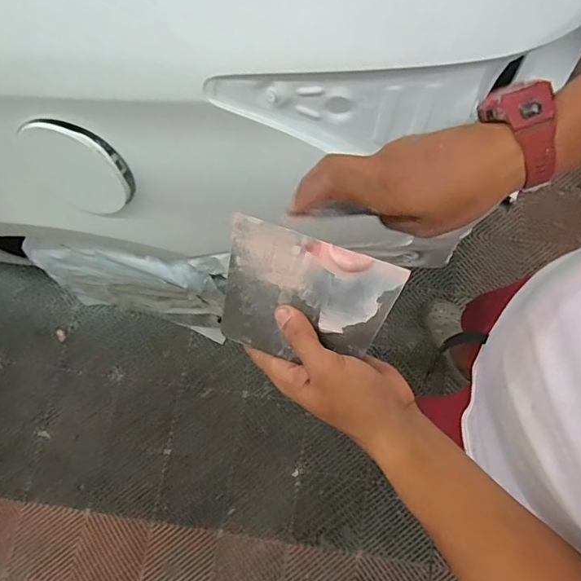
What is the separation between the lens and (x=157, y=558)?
1347mm

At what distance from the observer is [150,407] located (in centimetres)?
147.3

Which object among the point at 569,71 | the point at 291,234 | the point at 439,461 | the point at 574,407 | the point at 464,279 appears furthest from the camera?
the point at 464,279

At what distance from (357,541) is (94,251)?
1.02 m

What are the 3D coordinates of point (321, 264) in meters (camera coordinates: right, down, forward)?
(0.025, -0.019, 0.370)

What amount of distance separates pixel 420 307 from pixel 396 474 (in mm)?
1155

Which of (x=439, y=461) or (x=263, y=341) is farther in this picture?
(x=263, y=341)

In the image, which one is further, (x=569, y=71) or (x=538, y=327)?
(x=569, y=71)

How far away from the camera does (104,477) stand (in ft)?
4.72

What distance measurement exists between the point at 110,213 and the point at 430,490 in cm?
66.0

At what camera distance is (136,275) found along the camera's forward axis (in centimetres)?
108.0

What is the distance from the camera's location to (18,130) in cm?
69.0

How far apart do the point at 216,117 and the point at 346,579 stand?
1.22 m

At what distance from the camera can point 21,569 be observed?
4.485 feet

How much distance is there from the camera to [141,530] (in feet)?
4.52

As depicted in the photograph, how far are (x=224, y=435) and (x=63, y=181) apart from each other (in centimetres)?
89.9

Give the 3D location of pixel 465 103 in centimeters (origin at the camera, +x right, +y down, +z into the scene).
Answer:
(22.0, -23.1, 59.6)

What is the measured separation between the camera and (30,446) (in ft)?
4.88

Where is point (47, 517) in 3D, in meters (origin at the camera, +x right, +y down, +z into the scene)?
(-0.713, 0.672, 1.419)

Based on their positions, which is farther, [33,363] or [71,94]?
[33,363]

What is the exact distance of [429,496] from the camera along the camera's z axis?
1.088 ft

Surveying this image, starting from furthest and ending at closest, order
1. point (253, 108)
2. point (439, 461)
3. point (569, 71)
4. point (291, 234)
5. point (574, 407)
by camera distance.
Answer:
point (569, 71), point (253, 108), point (291, 234), point (439, 461), point (574, 407)

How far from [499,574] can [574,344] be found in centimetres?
17.1
